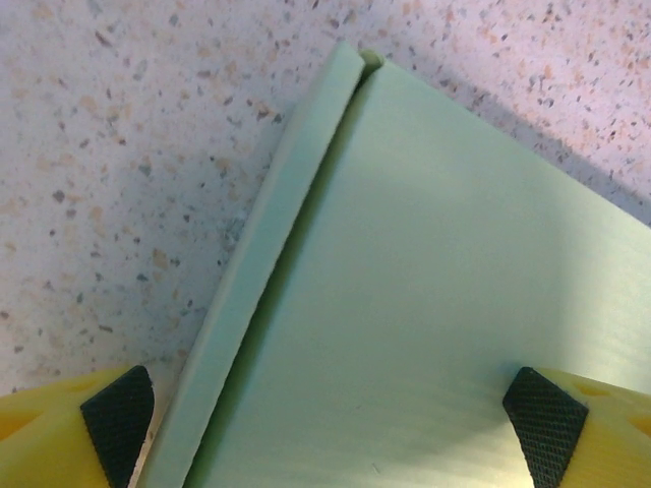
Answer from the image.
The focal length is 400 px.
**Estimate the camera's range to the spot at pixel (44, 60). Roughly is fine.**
Approximately 3 inches

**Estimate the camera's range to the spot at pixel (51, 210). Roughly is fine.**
Approximately 4 inches

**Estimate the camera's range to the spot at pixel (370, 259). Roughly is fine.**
Approximately 3 inches

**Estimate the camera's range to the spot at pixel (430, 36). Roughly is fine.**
Approximately 5 inches

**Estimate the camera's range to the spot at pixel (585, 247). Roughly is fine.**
Approximately 4 inches

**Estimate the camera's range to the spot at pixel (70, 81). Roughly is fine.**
Approximately 4 inches

